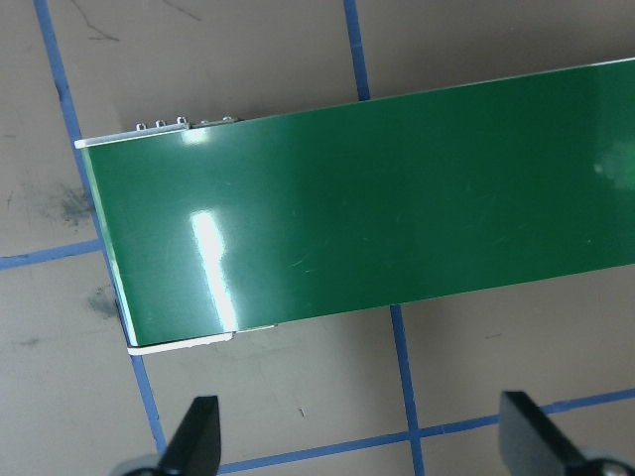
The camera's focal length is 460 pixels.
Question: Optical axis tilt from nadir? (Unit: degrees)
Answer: ~11 degrees

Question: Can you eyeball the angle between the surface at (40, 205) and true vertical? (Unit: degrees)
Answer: ~90 degrees

